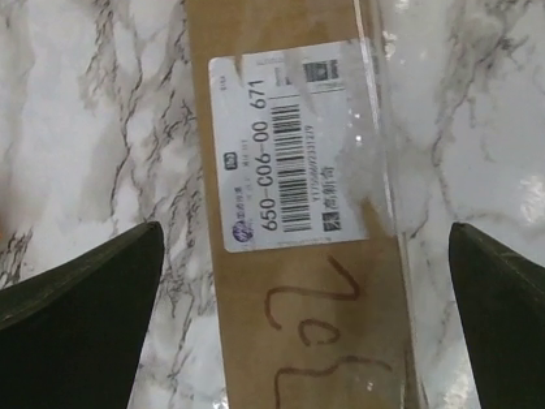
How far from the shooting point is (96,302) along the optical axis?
0.370 feet

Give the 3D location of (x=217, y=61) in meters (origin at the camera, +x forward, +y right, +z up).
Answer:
(0.198, -0.021, 0.055)

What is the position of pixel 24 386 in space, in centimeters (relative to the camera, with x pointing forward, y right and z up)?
(8.9, -4.0, -2.9)

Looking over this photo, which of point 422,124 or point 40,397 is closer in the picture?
point 40,397

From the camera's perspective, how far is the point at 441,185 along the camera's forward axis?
0.251 meters

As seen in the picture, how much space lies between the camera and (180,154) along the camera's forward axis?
27.5 cm

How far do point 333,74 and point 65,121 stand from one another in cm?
16.7

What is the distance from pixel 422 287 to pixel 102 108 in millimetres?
194

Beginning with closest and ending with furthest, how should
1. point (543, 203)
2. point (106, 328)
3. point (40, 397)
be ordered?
1. point (40, 397)
2. point (106, 328)
3. point (543, 203)

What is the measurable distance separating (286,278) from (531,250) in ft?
0.436

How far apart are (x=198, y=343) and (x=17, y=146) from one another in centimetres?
14.6

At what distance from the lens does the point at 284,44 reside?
0.193 meters

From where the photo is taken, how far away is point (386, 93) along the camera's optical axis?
0.255 metres

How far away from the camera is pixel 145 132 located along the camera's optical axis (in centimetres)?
27.9

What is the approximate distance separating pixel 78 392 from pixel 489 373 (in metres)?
0.088

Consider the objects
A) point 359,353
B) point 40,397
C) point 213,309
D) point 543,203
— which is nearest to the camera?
point 40,397

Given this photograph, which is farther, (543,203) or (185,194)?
(185,194)

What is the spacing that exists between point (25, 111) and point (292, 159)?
0.177 metres

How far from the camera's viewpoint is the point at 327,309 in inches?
7.45

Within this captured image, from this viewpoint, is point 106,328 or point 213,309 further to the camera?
point 213,309

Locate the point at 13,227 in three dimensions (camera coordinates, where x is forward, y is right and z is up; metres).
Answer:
(0.292, -0.139, -0.012)

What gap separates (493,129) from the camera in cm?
24.6

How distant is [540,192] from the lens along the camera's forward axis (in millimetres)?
242
